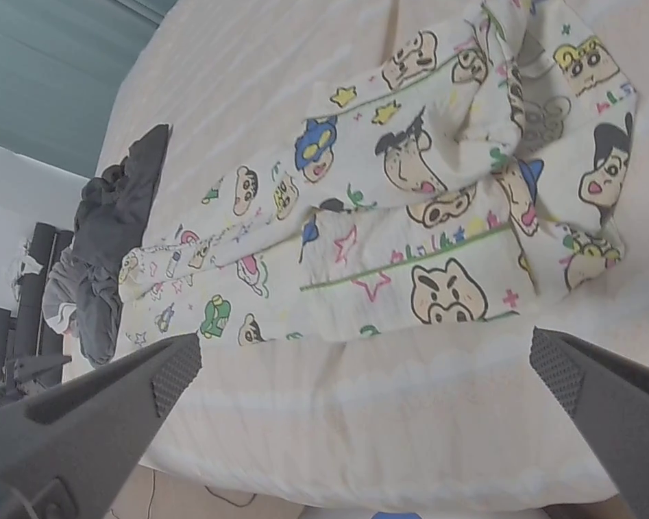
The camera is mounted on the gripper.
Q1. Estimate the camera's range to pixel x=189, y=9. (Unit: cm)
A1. 89.1 cm

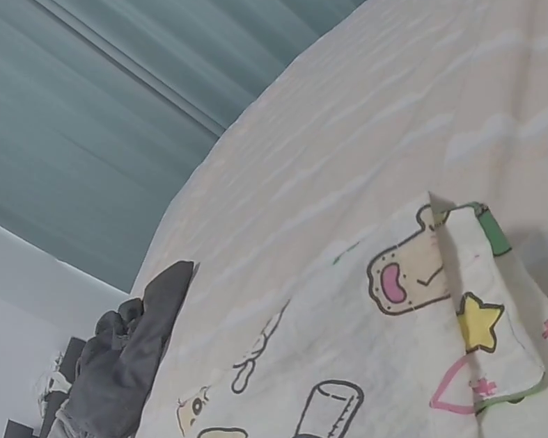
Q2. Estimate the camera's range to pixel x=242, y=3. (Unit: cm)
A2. 142.7 cm

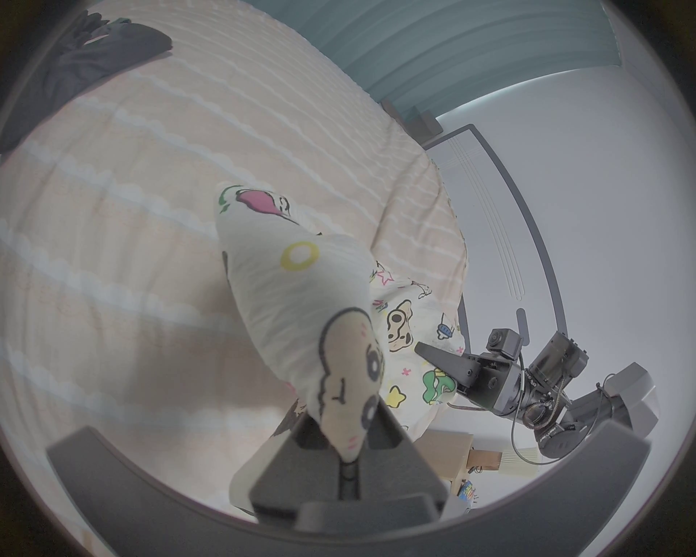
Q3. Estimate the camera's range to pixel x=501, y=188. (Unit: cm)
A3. 74.0 cm

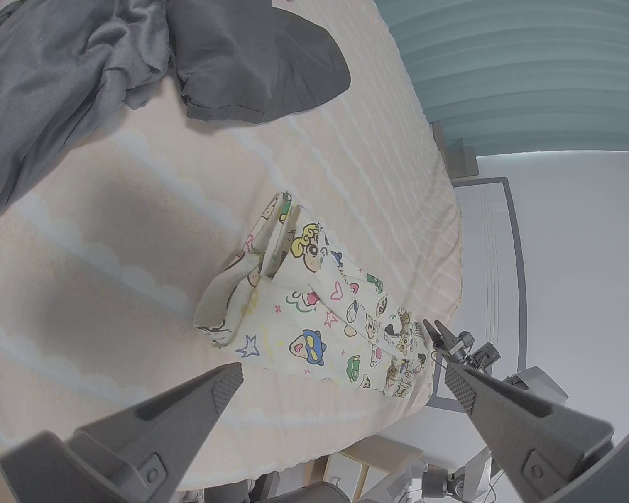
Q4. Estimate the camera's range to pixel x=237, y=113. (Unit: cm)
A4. 16.1 cm

